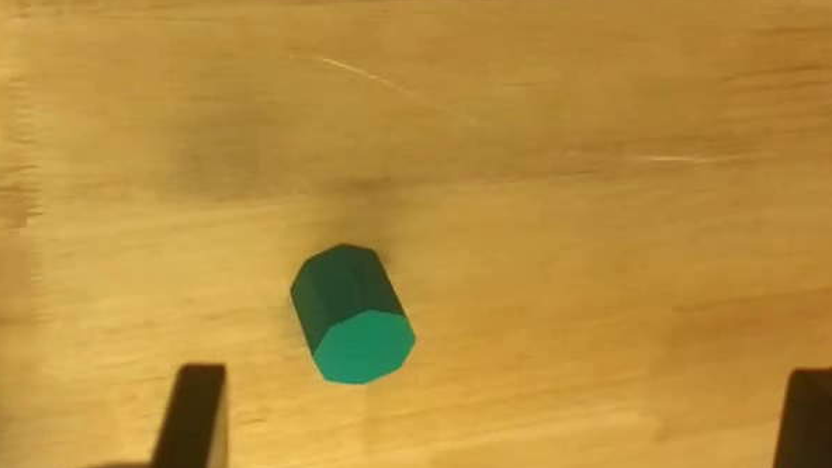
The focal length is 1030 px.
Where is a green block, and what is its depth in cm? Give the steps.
Pixel: (347, 305)
Endpoints: (321, 252), (377, 378)
Size in the image = √((377 − 321)² + (378 − 252)²) = 138 px
True size ≈ 5.2 cm
Depth = focal length × true size / size in the image = 1030 × 5.2 / 138 = 38.8 cm
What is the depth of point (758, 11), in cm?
37.3
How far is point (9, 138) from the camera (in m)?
0.33
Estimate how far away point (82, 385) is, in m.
0.41
